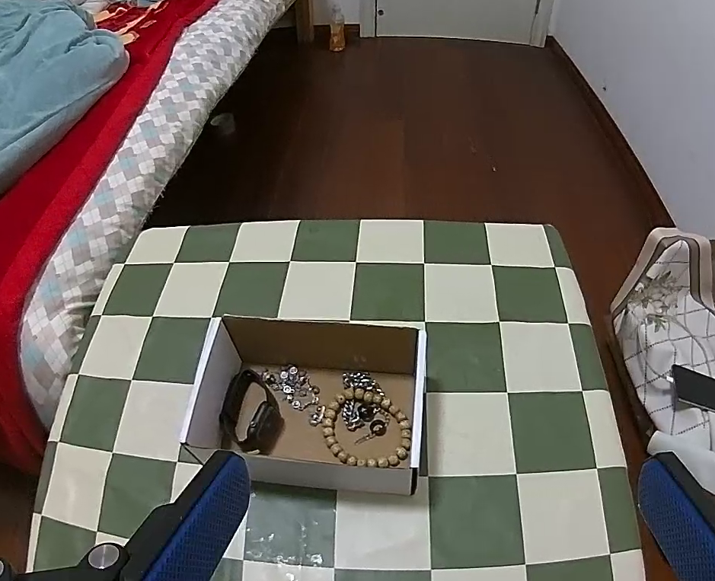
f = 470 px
Is it the case that the green-and-white checkered table at (447, 566) is closer to the camera than the phone at (706, 392)? Return a boolean. true
Report the point-to-point distance between the phone at (706, 392) and the surface at (551, 305). Give it in centimetres. Around 44.1 centimetres.
What is the true 3D distance from the shallow cardboard box at (203, 375) to the green-and-white checkered table at (447, 566) (centimetres)? Just about 24.8 centimetres.
What distance is the shallow cardboard box at (203, 375) from the camera at (centimetres)? Its depth is about 36.8 centimetres.
The black smartwatch at (253, 413) — depth (centimetres)? Depth: 41.9 centimetres.
does the camera sit more than 40 centimetres from the patterned cloth at (675, 337)
Return a boolean. true
Tell me the distance between the patterned cloth at (675, 337) and the black smartwatch at (253, 413). Give it in centimetres. Straight line: 73.6 centimetres.
